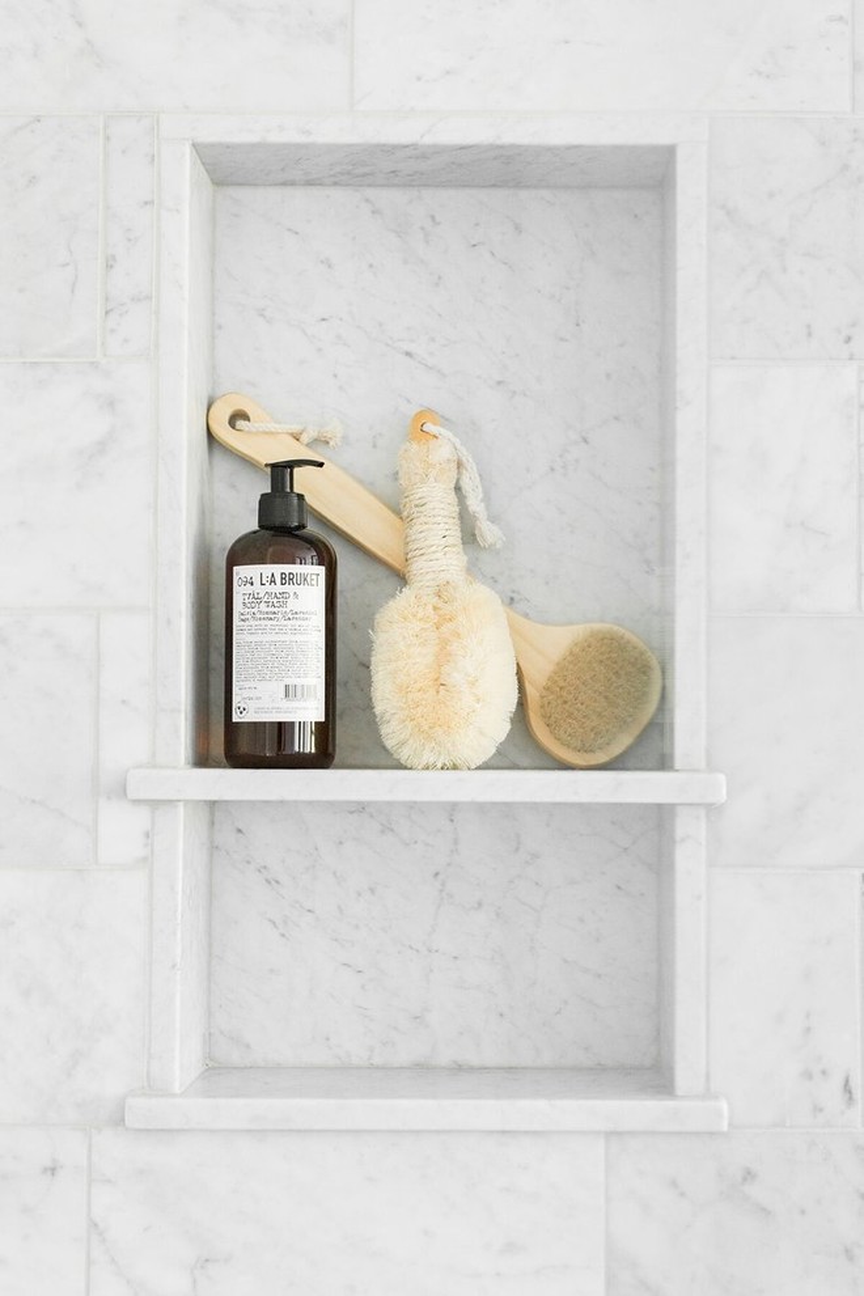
Planning a pinch grasp: is the amber glass bottle narrower than the 0.03 meters finger gap? (yes/no) no
How long is the amber glass bottle physically? (Unit: m) A rough figure will do. Just the number. 0.2
Guess the length of the long-handled bath brush at [550, 659]. (Unit: m) A rough figure will do. Just the number. 0.3
